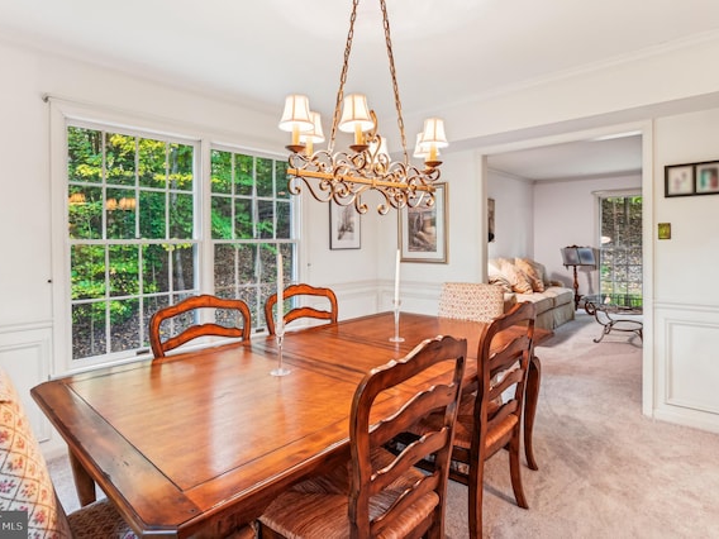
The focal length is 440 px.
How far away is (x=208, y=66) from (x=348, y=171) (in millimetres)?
1490

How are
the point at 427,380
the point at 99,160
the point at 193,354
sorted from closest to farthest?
the point at 427,380 → the point at 193,354 → the point at 99,160

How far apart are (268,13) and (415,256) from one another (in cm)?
284

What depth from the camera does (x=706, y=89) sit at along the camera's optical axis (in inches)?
104

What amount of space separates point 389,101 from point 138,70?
1.87m

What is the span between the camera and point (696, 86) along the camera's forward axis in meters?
2.68

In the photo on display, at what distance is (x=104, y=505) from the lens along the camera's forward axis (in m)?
1.30

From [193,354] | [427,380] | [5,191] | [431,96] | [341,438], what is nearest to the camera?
[341,438]

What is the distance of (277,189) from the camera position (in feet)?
12.9

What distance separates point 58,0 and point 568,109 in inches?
123

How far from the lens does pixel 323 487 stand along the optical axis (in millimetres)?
1444

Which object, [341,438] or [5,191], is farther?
[5,191]

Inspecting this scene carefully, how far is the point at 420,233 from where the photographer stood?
14.9 feet

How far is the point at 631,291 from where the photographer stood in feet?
24.9

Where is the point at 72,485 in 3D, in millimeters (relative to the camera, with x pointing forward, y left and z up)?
(2330, 1561, -1175)

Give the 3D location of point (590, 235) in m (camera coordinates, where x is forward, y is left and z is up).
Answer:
(7.84, -4.07, 0.59)

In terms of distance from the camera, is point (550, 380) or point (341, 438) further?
point (550, 380)

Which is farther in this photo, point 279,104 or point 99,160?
point 279,104

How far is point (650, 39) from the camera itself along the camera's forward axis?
264cm

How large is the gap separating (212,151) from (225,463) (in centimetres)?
289

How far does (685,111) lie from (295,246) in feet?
10.1

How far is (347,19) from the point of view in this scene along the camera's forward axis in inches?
90.5

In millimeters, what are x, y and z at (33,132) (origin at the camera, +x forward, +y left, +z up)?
(2500, 1910, 805)
